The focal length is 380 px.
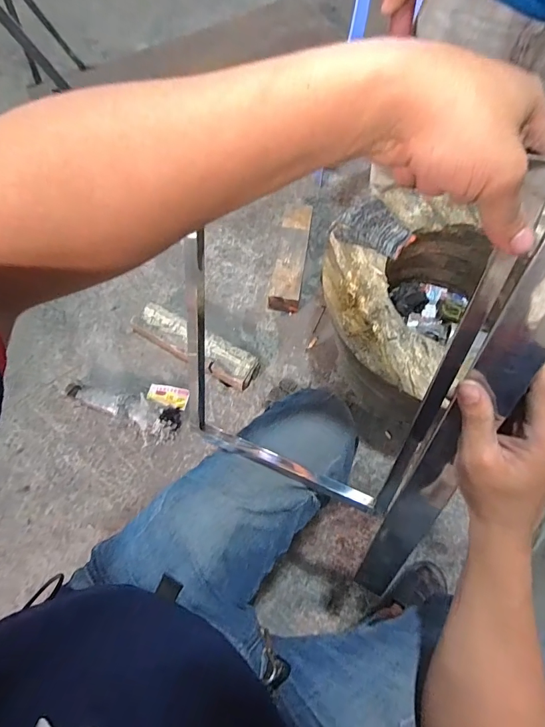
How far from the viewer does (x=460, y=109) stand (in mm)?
173

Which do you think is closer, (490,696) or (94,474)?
(490,696)

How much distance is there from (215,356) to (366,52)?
93.0 centimetres

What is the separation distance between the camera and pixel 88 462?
1.029 m

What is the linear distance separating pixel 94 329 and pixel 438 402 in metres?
1.113

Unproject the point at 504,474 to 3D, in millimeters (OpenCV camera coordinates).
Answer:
(170, 81, 280)

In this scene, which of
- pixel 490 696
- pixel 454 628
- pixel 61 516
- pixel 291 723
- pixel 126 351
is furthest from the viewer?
pixel 126 351

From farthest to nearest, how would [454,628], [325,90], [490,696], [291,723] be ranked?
[291,723] → [454,628] → [490,696] → [325,90]

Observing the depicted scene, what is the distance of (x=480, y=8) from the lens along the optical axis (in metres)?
0.590

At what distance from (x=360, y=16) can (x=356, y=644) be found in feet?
4.803

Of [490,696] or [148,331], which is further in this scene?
[148,331]

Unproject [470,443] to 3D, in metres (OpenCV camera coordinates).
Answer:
(0.150, 0.061, 0.289)

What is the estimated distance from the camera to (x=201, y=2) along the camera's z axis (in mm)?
1580

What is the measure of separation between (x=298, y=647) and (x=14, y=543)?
0.869 metres

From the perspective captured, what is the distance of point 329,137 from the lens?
0.591 ft

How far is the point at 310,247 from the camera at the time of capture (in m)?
1.270

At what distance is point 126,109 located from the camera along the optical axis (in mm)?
155

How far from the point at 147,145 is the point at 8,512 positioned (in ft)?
3.782

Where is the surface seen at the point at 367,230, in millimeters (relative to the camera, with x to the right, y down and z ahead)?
(201, -281, 805)

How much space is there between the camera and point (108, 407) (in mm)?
1029

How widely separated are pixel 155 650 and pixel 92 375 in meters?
0.910

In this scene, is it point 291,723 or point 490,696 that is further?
point 291,723

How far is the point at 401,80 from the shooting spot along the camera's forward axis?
0.533 ft
